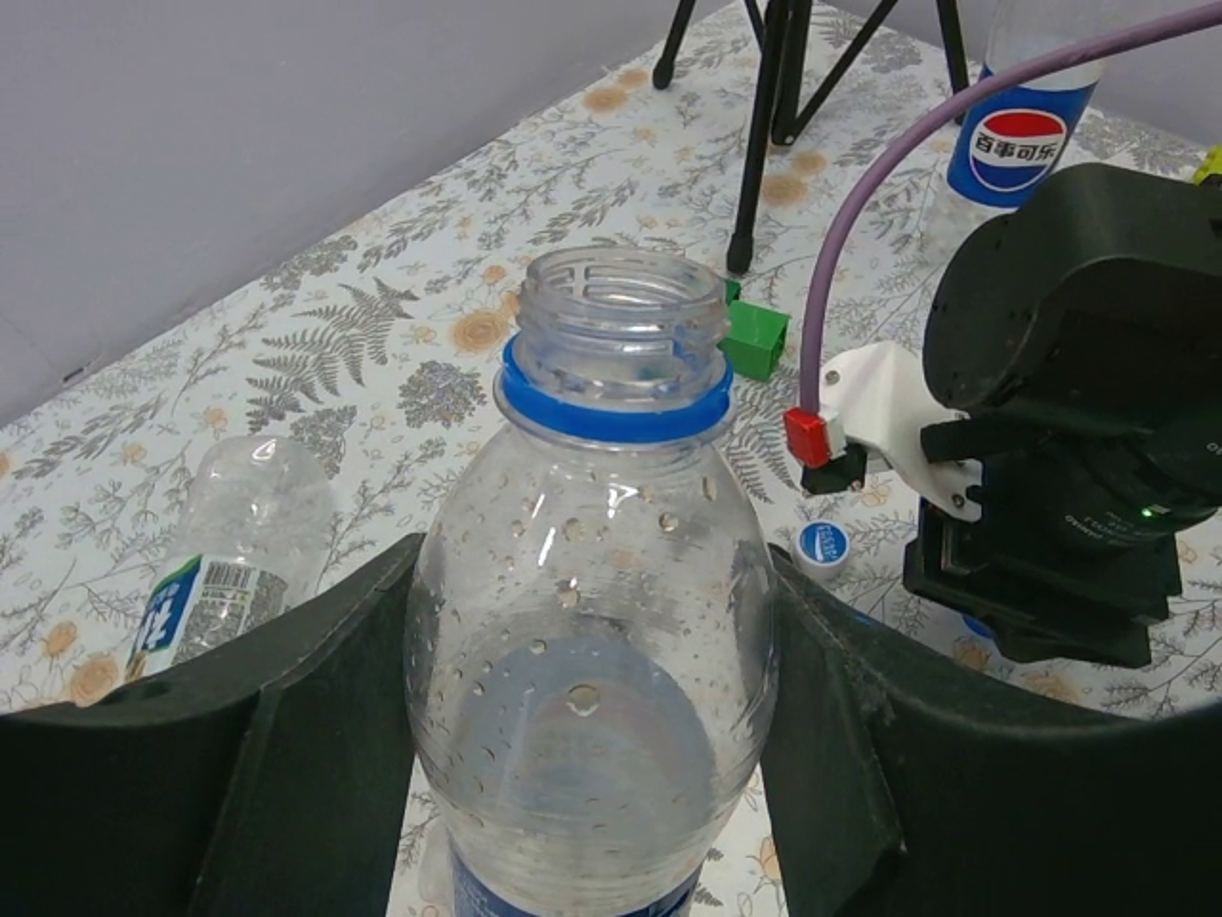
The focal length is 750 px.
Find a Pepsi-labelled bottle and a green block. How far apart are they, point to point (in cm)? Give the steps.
Pepsi-labelled bottle: at (1016, 134), depth ≈ 41.9 cm
Green block: at (753, 344), depth ≈ 46.2 cm
Offset across the image ≈ 18.1 cm
Depth offset = 46.2 - 41.9 = 4.3 cm
Distance = √(offset across the image² + depth offset²) = √(18.1² + 4.3²) = 18.6 cm
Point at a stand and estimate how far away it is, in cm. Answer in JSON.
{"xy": [783, 29], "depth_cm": 44.9}
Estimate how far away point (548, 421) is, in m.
0.09
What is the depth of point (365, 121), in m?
0.60
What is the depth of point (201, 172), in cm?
53.6
